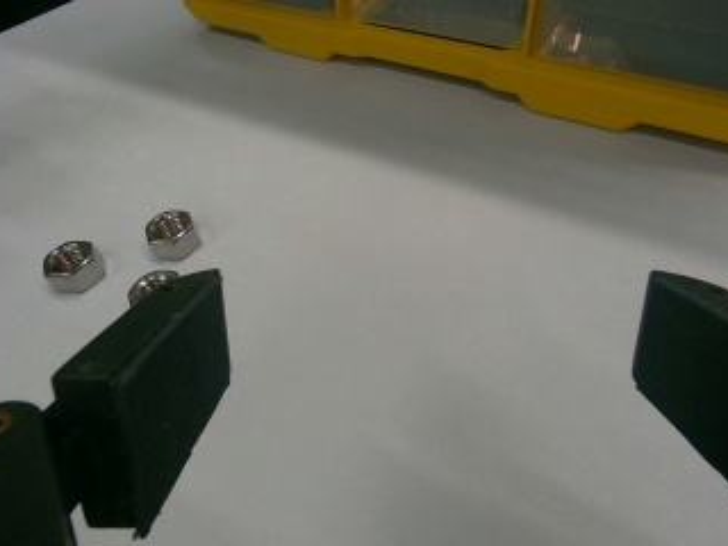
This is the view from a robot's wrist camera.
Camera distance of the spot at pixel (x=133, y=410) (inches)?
Around 2.5in.
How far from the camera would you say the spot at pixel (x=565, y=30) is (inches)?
Around 9.6in.
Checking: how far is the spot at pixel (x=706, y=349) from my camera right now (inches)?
Around 3.1in.
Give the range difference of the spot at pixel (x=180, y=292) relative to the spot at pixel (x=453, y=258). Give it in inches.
Around -4.8in.
